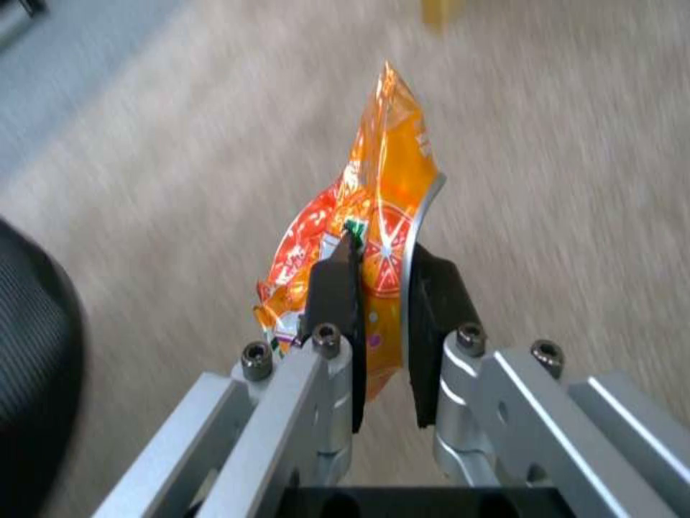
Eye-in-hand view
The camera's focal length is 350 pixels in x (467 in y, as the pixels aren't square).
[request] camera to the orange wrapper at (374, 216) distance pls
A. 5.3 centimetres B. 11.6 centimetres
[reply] B
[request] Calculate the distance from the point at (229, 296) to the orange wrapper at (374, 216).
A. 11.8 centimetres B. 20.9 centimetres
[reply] B
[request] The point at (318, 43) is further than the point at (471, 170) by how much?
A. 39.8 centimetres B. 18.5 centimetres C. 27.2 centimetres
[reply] B
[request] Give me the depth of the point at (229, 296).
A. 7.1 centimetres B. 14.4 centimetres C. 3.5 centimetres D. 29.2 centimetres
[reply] D
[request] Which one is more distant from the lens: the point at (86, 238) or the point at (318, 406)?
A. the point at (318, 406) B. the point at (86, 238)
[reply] B
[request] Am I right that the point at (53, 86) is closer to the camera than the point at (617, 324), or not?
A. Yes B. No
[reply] B
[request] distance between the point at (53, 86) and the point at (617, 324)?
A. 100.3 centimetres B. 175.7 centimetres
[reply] A
